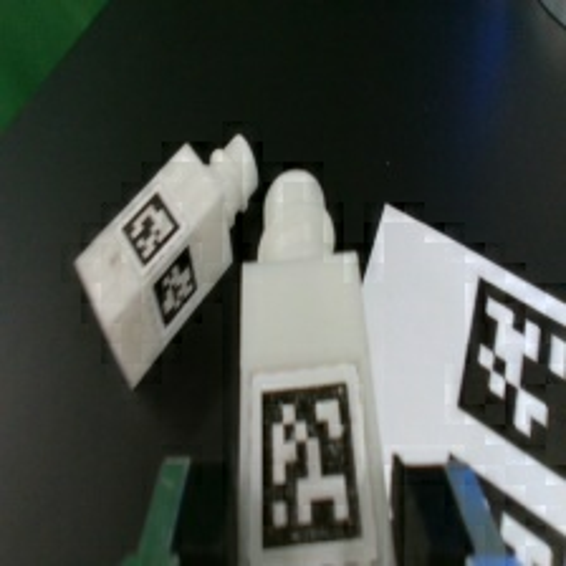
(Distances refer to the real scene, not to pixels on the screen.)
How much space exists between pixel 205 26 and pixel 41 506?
210 mm

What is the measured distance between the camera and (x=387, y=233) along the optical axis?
0.725ft

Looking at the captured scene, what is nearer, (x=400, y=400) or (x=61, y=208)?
(x=400, y=400)

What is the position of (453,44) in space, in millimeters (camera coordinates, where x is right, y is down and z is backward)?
(117, -93, -282)

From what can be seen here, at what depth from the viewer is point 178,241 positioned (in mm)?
185

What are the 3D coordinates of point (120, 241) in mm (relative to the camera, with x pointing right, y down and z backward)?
(-78, -10, -186)

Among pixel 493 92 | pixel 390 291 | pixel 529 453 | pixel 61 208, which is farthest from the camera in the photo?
pixel 493 92

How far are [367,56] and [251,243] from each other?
123 millimetres

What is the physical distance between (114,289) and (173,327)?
32 millimetres

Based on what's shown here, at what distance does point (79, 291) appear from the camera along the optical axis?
0.700ft

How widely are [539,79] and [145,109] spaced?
262 mm

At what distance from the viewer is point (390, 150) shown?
0.245 m

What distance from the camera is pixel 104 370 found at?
19.6cm

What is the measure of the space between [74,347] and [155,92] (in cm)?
11.7

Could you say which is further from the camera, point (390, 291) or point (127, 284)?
point (390, 291)

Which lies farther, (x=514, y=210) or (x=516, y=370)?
(x=514, y=210)

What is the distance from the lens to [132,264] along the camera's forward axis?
18.1 centimetres

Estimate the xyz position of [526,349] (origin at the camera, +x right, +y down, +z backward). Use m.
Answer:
(0.115, 0.019, -0.192)

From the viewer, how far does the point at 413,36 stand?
288 millimetres

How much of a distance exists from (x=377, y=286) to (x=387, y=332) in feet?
0.054

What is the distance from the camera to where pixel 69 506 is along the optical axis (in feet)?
0.564

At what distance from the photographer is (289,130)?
25.5 cm

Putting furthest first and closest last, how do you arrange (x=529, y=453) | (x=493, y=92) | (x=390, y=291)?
(x=493, y=92) > (x=390, y=291) > (x=529, y=453)
